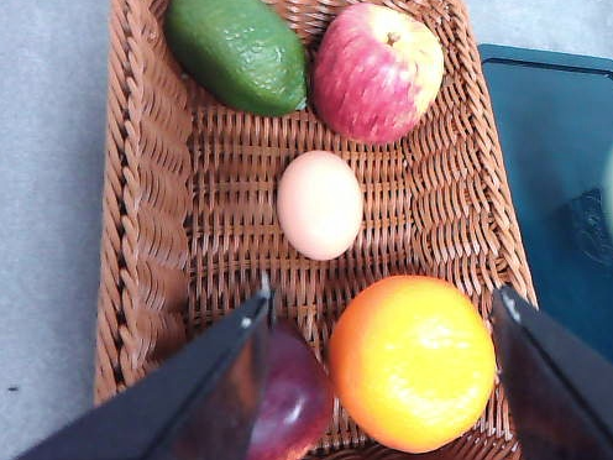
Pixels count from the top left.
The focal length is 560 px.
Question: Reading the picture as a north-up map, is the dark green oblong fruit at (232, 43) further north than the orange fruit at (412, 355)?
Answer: yes

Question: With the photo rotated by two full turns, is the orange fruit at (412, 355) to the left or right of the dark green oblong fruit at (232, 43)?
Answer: right

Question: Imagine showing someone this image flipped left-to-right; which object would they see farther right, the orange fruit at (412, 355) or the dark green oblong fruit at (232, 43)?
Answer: the dark green oblong fruit

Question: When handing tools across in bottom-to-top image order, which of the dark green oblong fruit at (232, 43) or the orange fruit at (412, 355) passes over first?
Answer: the orange fruit

